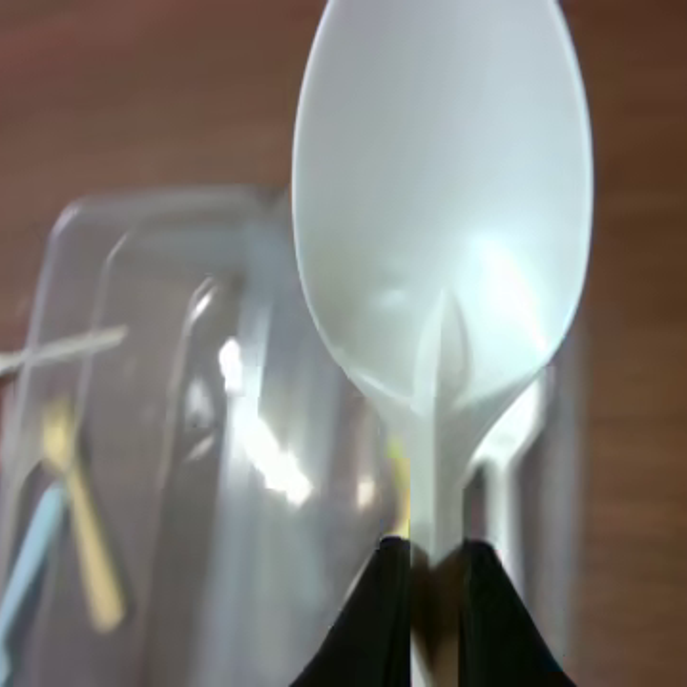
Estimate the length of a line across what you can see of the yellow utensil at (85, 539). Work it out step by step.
Real span ≈ 15.6 cm
Endpoints: (50, 404), (110, 631)
Span in pixels = √((110 − 50)² + (631 − 404)²) = 235 px
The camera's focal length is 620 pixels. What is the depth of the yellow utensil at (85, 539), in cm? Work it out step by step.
Distance from the camera = focal length × real span ÷ span in pixels = 620 × 15.6 ÷ 235 = 41.2 cm
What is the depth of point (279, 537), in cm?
34.9
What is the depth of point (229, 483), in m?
0.37
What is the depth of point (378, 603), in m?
0.07
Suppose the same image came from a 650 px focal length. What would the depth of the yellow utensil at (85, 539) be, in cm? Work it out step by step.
Distance from the camera = focal length × real span ÷ span in pixels = 650 × 15.6 ÷ 235 = 43.1 cm
